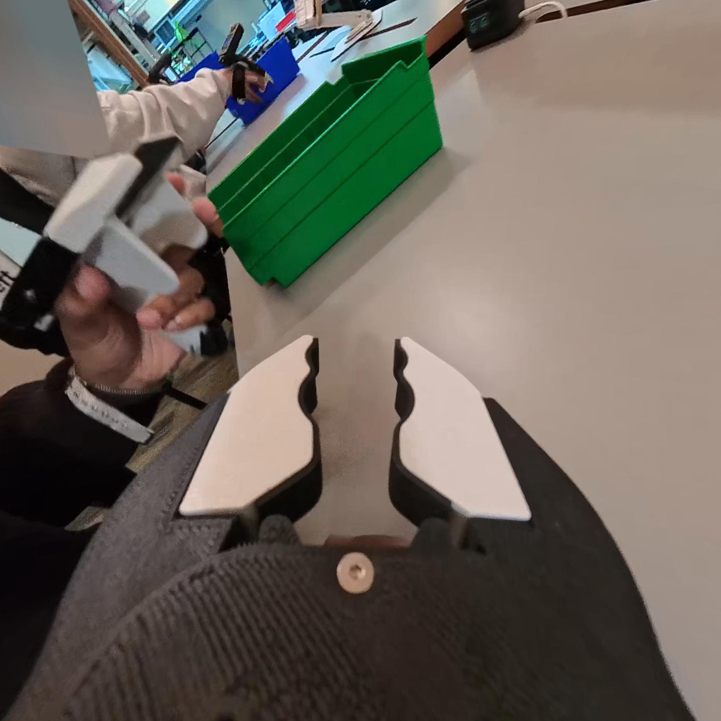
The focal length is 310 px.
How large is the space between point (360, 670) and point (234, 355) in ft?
6.488

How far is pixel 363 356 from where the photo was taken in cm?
26.5

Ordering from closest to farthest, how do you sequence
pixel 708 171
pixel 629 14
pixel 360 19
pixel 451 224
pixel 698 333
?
pixel 698 333 < pixel 708 171 < pixel 451 224 < pixel 629 14 < pixel 360 19

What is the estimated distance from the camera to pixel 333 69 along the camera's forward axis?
33.13 inches

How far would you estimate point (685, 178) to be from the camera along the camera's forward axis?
200 millimetres

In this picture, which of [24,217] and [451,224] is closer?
[451,224]

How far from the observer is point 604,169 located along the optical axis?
0.238m

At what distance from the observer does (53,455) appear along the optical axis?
0.822ft

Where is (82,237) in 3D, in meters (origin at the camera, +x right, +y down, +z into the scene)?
(-0.134, -0.059, 0.148)

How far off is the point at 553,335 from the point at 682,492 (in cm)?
9.4

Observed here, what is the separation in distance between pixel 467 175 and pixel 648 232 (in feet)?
0.616

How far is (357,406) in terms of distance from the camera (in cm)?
24.0

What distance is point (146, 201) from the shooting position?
0.666 ft

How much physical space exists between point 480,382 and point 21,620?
1.045 feet

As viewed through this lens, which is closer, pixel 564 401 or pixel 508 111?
pixel 564 401

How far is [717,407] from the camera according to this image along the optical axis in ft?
0.451

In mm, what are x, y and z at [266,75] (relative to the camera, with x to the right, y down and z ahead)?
(-307, -935, 1009)

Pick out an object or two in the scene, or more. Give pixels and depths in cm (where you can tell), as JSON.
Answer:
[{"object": "grey table", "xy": [550, 268], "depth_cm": 21.6}, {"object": "cable", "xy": [552, 4]}, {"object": "blue bin", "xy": [283, 65], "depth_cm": 107.2}, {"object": "green bin", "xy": [333, 168], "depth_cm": 33.7}]
